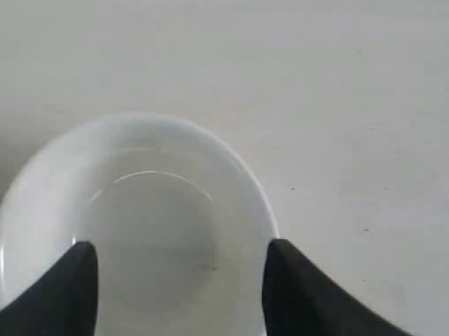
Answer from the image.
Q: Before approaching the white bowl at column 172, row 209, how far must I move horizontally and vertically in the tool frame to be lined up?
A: 0.4 centimetres to the left, 3.9 centimetres down
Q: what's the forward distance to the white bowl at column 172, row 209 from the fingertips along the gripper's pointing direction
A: about 11.1 centimetres
